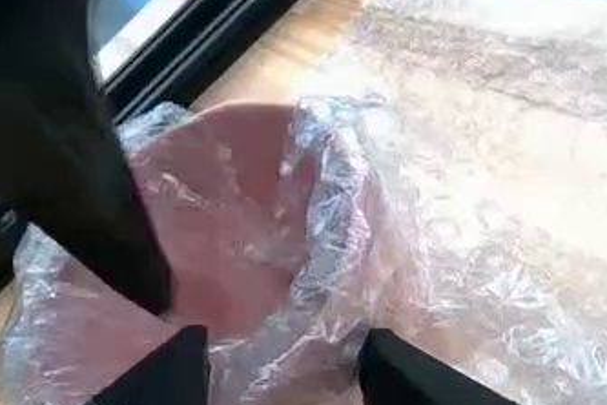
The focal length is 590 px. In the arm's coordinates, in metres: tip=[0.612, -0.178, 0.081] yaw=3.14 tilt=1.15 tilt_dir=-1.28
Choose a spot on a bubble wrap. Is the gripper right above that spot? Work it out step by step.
Bubble wrap: at (283, 398)
Where the gripper would land: (290, 356)
Gap right in the picture ≈ -0.005 m
Gap up in the picture ≈ -0.005 m
Picture right, in the arm's axes = (cos(yaw), sin(yaw)) = (cos(3.14), sin(3.14)) = (-1.000, 0.002)
Picture up, in the arm's axes = (-sin(yaw), cos(yaw)) = (-0.002, -1.000)
Move = gap right × picture right + gap up × picture up = -0.005 × (-1.000, 0.002) + (-0.005) × (-0.002, -1.000) = (0.005, 0.005) m
Target = tip + move = (0.612, -0.178) + (0.005, 0.005) = (0.617, -0.173) m
Length of the move = √(0.005² + 0.005²) = 0.007 m
Lined up (within 0.02 m)? 0.007 < 0.02, so yes
